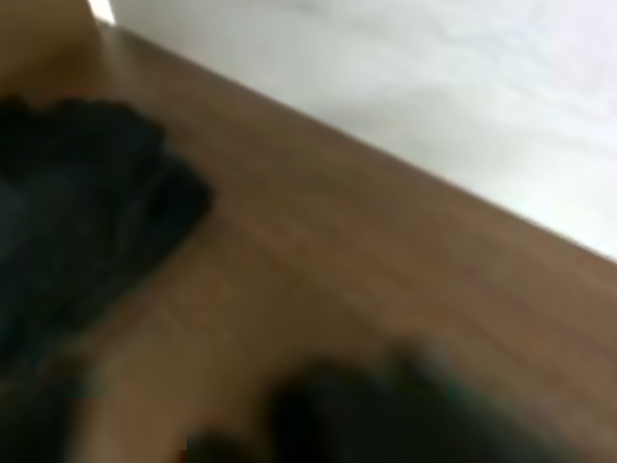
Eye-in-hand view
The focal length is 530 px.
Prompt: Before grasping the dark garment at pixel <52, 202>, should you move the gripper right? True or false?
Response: False.

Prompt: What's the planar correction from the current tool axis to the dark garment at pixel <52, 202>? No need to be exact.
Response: Left 0.13 meters and down 0.11 meters.

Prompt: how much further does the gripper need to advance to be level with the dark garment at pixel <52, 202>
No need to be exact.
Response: Around 0.27 meters.

